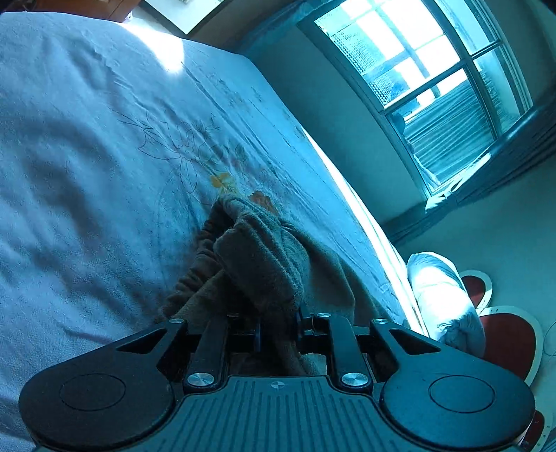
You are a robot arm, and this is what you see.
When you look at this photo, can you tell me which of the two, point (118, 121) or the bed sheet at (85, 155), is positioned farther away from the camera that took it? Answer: point (118, 121)
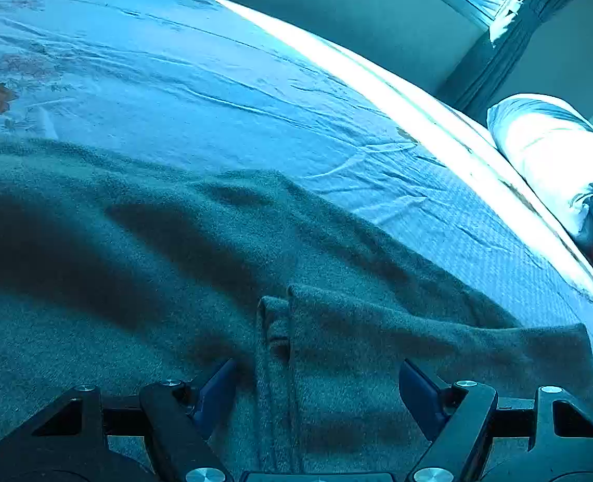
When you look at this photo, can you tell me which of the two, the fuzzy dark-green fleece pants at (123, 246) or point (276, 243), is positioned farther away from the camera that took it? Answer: point (276, 243)
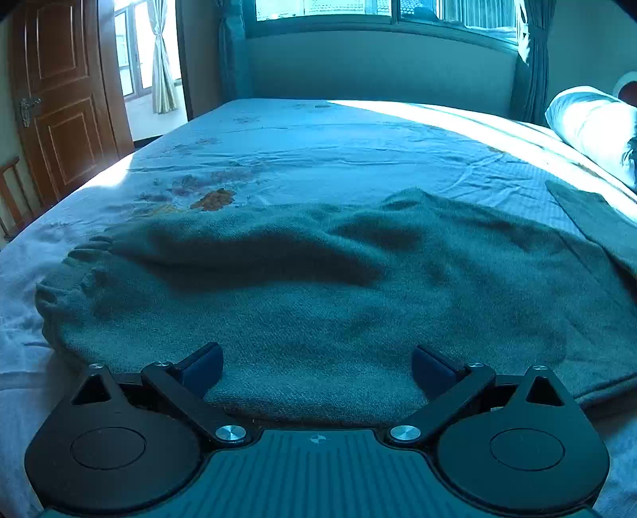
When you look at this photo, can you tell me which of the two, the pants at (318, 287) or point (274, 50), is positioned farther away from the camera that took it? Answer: point (274, 50)
